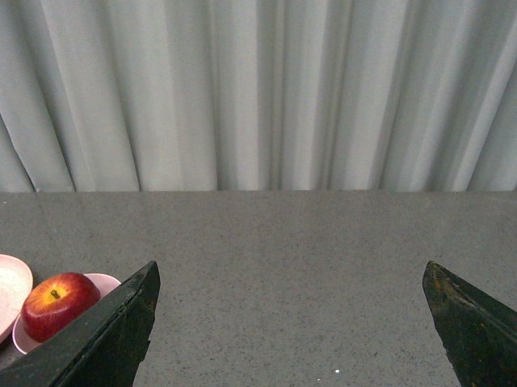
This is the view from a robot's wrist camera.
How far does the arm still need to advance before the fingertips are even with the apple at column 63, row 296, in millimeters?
179 mm

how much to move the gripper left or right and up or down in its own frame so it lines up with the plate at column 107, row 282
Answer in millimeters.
left 215 mm, down 249 mm

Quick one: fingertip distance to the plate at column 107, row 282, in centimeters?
40.9 cm

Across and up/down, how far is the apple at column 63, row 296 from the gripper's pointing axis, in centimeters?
left 22.9 cm, down 20.8 cm

